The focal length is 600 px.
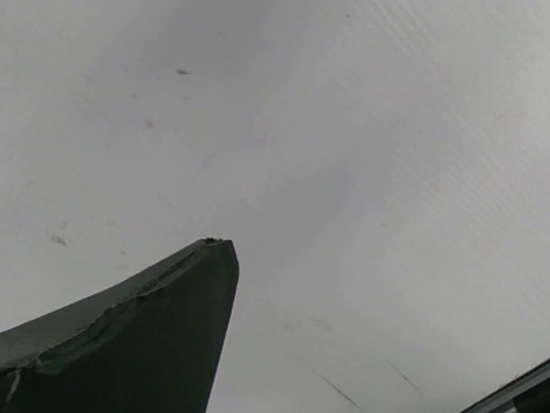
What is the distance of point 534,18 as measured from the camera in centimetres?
25.9

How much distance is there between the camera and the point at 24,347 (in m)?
0.09

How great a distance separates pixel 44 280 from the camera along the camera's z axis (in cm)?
40.0

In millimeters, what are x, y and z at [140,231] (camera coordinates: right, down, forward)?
(-74, 14, 367)

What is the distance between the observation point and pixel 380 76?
0.29 meters

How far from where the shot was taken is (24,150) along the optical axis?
1.169 ft

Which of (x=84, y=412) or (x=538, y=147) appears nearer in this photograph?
(x=84, y=412)

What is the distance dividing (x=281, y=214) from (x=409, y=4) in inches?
5.33

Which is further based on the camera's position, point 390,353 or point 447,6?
point 390,353

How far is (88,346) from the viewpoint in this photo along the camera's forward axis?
90mm

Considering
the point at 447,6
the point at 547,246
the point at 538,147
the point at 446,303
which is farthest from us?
the point at 446,303

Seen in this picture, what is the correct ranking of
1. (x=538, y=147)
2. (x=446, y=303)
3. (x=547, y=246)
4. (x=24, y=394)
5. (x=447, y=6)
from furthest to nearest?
1. (x=446, y=303)
2. (x=547, y=246)
3. (x=538, y=147)
4. (x=447, y=6)
5. (x=24, y=394)

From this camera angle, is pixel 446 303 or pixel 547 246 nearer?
pixel 547 246

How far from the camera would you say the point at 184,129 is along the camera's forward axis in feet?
1.08

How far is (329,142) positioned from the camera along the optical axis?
0.31 meters

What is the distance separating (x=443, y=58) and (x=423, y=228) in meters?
0.10

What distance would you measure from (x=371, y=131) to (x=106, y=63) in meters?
0.14

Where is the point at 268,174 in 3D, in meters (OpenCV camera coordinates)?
(-0.002, -0.017, 0.332)

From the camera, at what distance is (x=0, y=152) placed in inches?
14.18

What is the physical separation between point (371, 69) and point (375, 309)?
0.490 feet

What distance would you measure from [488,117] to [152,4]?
174 mm

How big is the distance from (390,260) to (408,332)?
55 millimetres

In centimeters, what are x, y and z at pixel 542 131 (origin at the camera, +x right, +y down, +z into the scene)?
(13.6, -3.8, 28.5)
